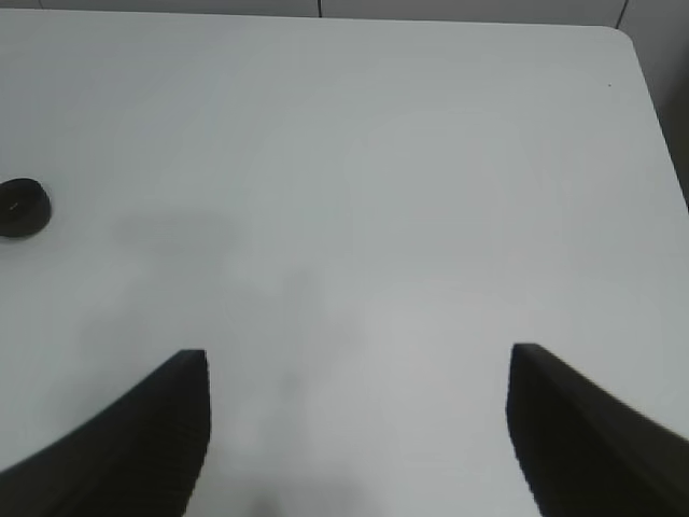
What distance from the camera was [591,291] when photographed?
0.408 m

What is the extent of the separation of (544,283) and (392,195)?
0.139 m

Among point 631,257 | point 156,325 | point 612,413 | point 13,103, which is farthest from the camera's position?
point 13,103

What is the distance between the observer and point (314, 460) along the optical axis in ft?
1.091

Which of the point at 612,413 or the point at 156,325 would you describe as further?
the point at 156,325

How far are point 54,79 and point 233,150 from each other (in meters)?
0.201

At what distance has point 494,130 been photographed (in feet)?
1.655

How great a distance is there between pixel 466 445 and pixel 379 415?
5.7 centimetres

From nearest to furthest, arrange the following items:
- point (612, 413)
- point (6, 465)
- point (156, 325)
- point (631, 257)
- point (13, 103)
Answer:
point (612, 413) < point (6, 465) < point (156, 325) < point (631, 257) < point (13, 103)

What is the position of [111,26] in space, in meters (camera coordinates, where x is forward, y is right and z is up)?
(0.576, -0.247, 0.226)

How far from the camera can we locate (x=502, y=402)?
35.7 cm

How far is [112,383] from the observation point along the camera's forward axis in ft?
1.168

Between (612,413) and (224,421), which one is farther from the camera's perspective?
(224,421)

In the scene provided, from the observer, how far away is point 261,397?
35.3 cm

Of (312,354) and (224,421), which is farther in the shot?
(312,354)

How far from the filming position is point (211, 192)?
0.452 meters

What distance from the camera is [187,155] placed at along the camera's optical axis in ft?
1.558

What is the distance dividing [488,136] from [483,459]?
288 millimetres

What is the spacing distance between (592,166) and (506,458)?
0.903 ft

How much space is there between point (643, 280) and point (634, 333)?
0.048 meters

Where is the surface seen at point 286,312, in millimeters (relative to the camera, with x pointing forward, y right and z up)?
(390, -42, -53)

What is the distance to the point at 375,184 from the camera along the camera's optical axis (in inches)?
18.20

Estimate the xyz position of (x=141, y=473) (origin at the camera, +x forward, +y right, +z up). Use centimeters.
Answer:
(8.5, -3.2, -3.7)
